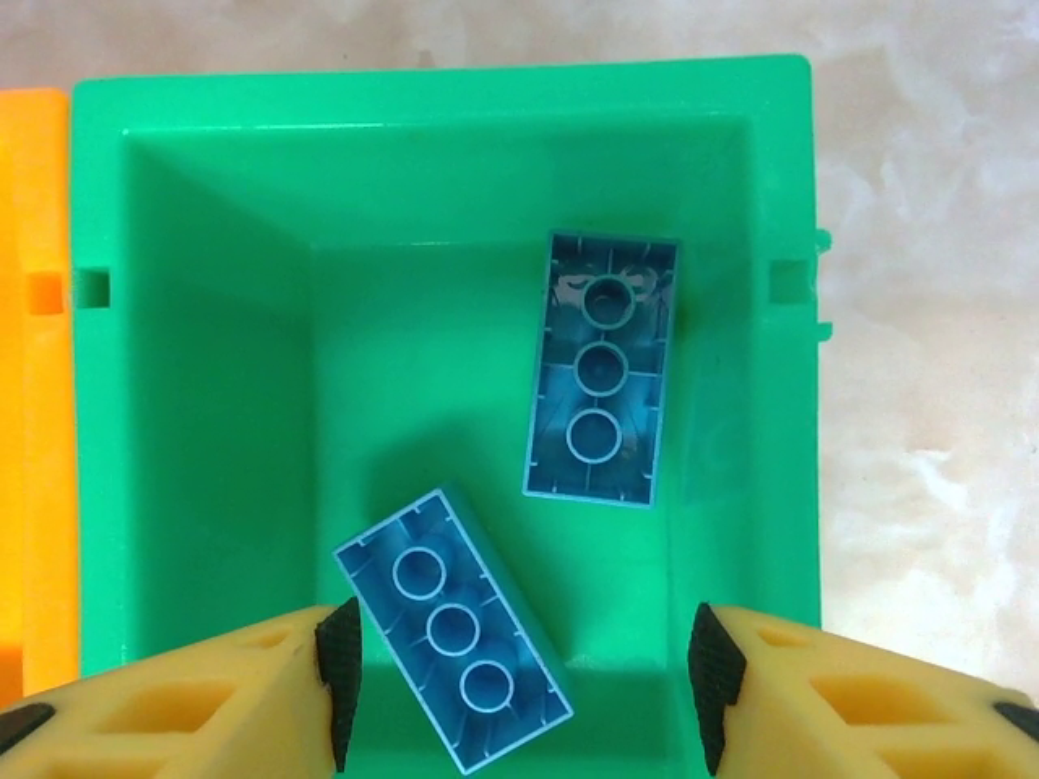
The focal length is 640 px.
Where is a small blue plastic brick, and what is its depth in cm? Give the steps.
Location: (481, 669)
Endpoints: (392, 516), (524, 740)
Size in the image = sqrt((524 - 392)^2 + (740 - 516)^2) = 260 px
True size: about 6.3 cm
Distance = focal length * true size / size in the image = 640 * 6.3 / 260 = 15.5 cm
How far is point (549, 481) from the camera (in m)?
0.16
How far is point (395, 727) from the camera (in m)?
0.18
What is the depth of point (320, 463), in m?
0.18
